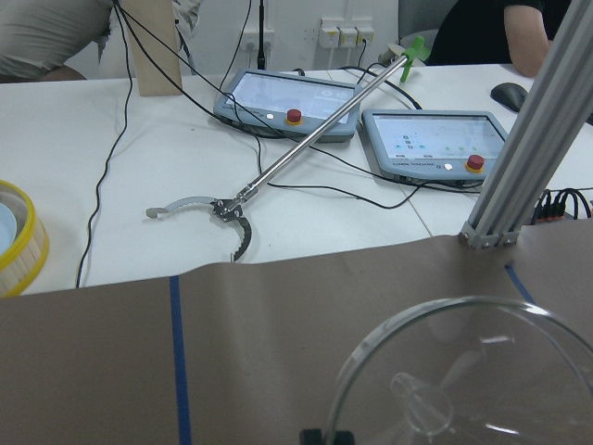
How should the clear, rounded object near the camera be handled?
Grip it gently and steadily, since it may be fragile or slippery.
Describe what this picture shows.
A cluttered white worktable with a brown surface in front of it holds a metal grabber tool, two tablet-like control panels, loose black cables and a roll of tape, with a clear, rounded see-through object close to the camera.
Which sits further from the lens, the grabber stick at [306, 139] or point [527, 120]?
the grabber stick at [306, 139]
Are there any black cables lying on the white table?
Yes, there are several.
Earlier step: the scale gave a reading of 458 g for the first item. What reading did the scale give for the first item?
458 g
